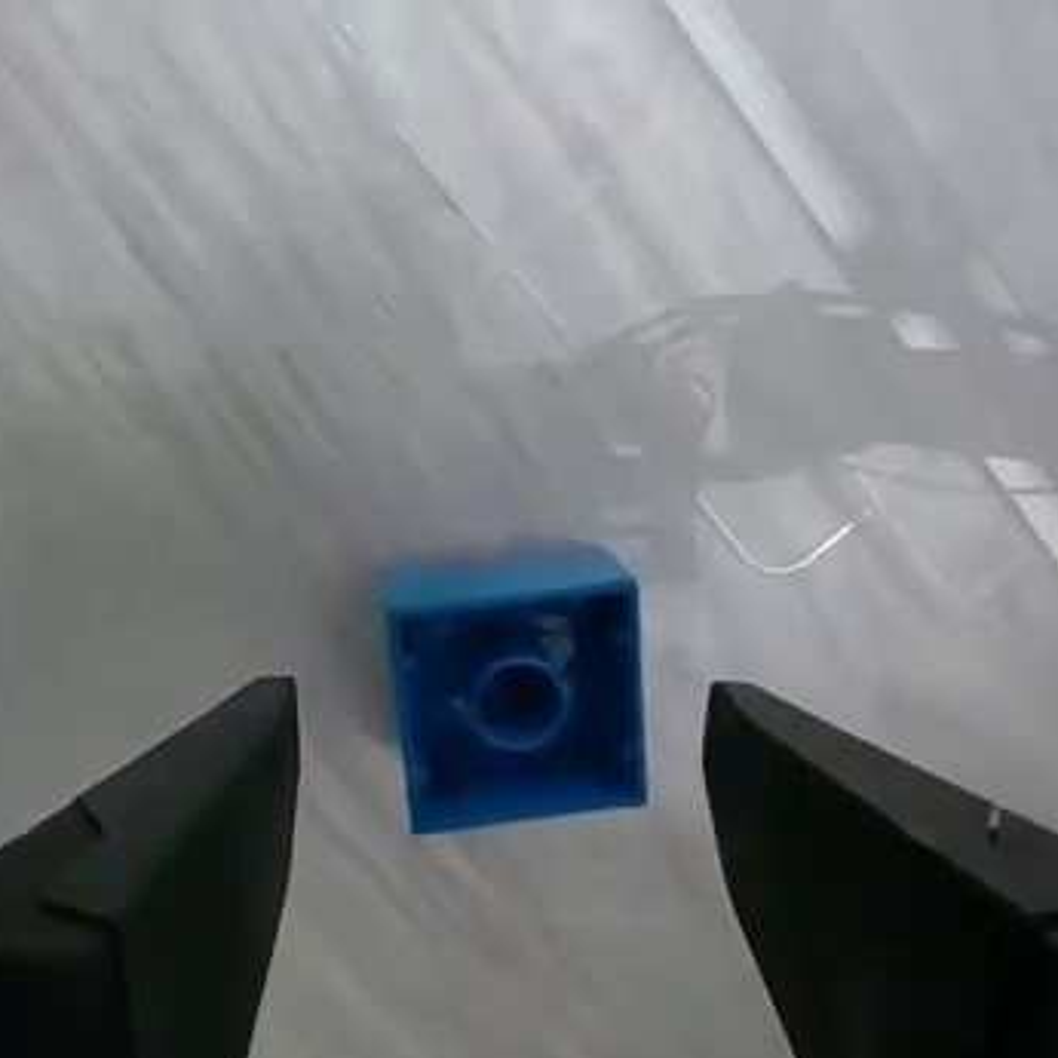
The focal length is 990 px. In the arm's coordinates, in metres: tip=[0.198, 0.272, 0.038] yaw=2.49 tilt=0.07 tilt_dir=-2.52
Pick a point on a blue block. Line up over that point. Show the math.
Blue block: at (507, 688)
Spot straight below the gripper: (494, 641)
Offset right in the picture: about 0.003 m
Offset up in the picture: about -0.007 m
Picture right, in the arm's axes = (cos(yaw), sin(yaw)) = (cos(2.49), sin(2.49)) = (-0.795, 0.606)
Picture up, in the arm's axes = (-sin(yaw), cos(yaw)) = (-0.606, -0.795)
Move = offset right * picture right + offset up * picture up = 0.003 * (-0.795, 0.606) + (-0.007) * (-0.606, -0.795) = (0.002, 0.007) m
Goal = tip + move = (0.198, 0.272) + (0.002, 0.007) = (0.200, 0.279) m
Distance to move = sqrt(0.002^2 + 0.007^2) = 0.007 m
Lined up already (within 0.02 m)? 0.007 < 0.02, so yes
